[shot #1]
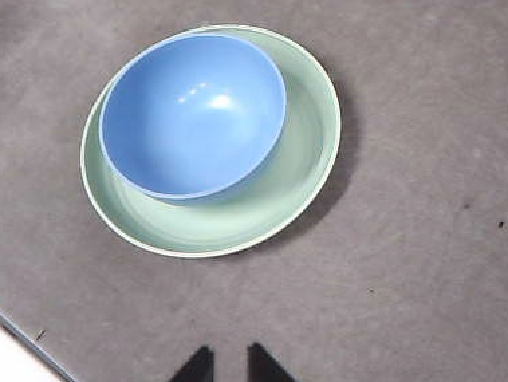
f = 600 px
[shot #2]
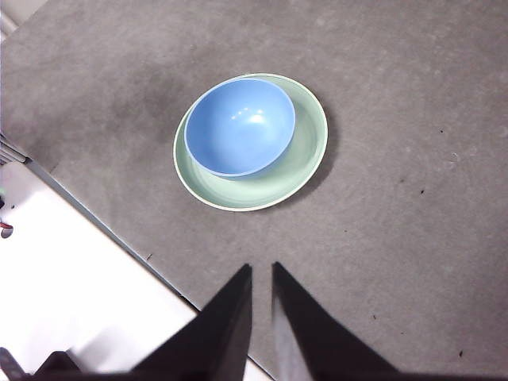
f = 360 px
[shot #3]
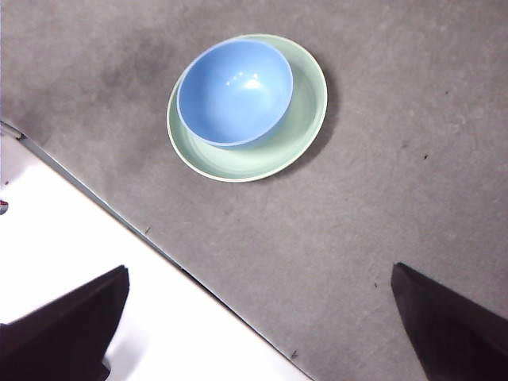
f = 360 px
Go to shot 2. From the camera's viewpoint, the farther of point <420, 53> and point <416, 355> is point <420, 53>.
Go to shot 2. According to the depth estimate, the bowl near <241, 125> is 18 in from the camera.
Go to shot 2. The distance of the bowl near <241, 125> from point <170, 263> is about 8 in.
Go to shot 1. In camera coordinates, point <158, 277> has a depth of 17 in.
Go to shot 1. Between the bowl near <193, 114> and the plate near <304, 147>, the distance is 4 in.
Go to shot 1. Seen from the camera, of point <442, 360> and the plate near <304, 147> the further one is the plate near <304, 147>.
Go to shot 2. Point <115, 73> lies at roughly 23 in from the camera.
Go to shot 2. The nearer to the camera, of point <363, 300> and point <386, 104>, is point <363, 300>.
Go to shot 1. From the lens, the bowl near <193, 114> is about 19 in away.
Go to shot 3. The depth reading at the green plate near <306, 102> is 17 in.
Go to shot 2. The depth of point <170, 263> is 17 in.
